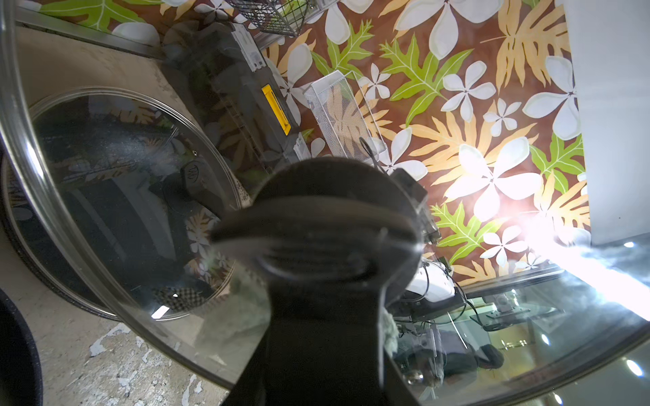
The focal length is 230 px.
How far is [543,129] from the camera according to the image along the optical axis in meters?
0.659

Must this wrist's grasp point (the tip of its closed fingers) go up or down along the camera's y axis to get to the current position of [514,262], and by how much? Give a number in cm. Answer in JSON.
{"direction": "down", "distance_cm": 15.3}

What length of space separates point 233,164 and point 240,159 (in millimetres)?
29

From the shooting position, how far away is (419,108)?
2.298 ft

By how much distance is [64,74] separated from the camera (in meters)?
0.340

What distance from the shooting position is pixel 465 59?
645 mm

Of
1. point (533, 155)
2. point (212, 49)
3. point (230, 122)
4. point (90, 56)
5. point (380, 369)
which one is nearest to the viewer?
point (380, 369)

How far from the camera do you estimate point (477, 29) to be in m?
0.622

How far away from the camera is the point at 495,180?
720mm

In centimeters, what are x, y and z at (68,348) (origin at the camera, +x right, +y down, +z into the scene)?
(-28.8, 15.8, 25.7)

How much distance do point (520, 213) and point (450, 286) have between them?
0.525 meters

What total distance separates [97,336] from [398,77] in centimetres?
82.2

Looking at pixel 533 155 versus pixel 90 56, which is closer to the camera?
pixel 90 56

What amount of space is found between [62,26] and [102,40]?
6.0 cm

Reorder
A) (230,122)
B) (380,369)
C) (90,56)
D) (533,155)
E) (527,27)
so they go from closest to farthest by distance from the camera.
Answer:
1. (380,369)
2. (90,56)
3. (230,122)
4. (527,27)
5. (533,155)

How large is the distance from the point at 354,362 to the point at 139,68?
0.628 m

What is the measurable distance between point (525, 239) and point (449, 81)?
548 mm

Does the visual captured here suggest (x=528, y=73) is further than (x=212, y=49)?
Yes

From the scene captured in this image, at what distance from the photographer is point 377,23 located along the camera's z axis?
0.658m

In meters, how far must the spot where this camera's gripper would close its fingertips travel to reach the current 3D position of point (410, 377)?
0.539

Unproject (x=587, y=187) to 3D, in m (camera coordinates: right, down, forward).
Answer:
(0.795, -0.033, 0.681)

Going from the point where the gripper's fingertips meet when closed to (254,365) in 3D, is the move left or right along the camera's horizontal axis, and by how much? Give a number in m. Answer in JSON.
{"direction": "left", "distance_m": 0.020}

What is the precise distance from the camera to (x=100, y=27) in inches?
16.83

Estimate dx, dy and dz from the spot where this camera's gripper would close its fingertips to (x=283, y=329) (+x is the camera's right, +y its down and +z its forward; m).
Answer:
(-0.013, -0.012, -0.023)

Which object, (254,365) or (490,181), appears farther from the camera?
(490,181)

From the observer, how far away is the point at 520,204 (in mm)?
727

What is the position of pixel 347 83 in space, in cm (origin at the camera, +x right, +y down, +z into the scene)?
(7.8, -34.3, 71.6)
